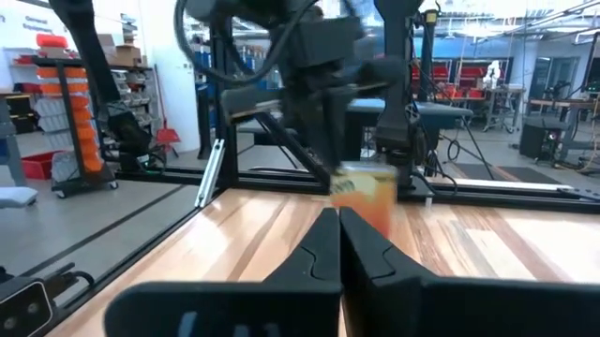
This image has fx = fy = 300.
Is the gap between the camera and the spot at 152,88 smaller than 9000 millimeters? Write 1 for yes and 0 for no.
1
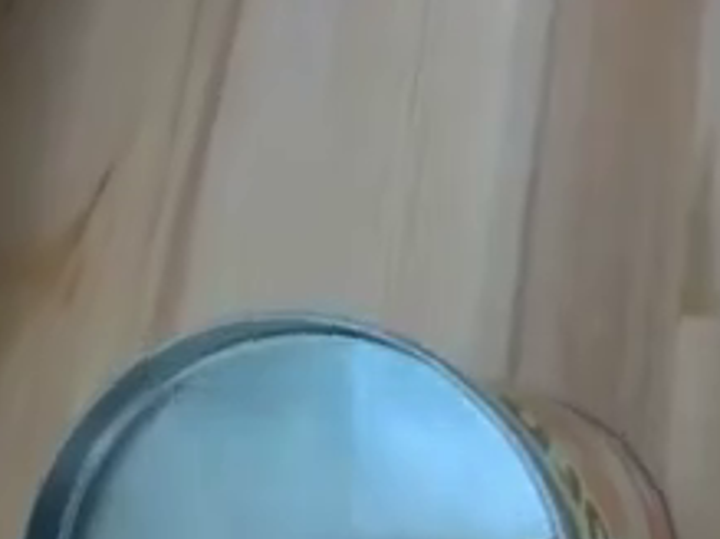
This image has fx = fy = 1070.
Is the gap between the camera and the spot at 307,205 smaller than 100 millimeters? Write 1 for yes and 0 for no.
0
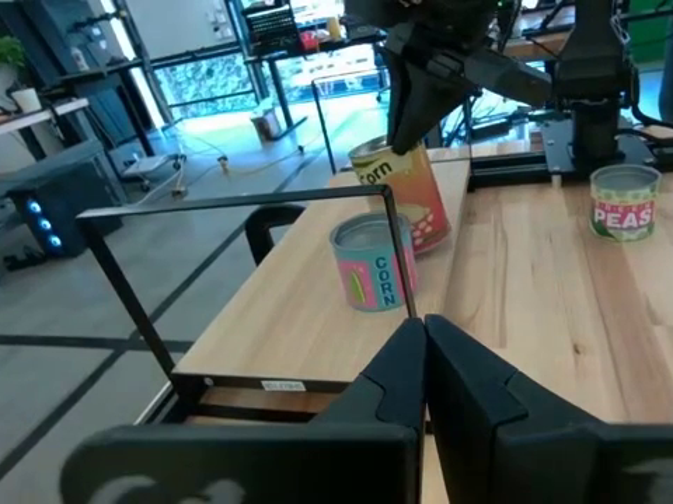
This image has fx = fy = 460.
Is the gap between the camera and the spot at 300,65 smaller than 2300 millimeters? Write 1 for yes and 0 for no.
0
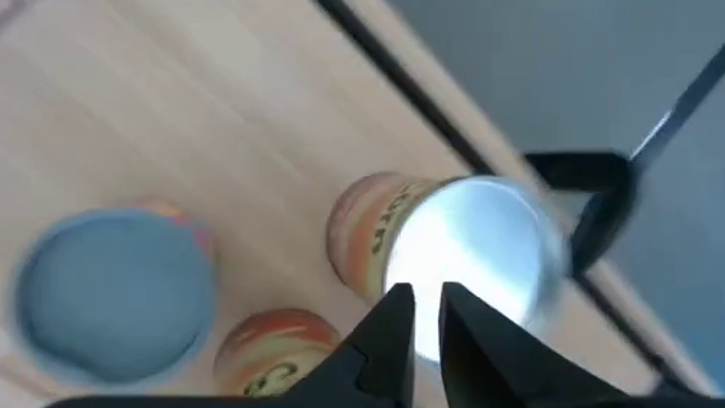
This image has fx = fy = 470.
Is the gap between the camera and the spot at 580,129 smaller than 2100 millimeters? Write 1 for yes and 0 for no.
1
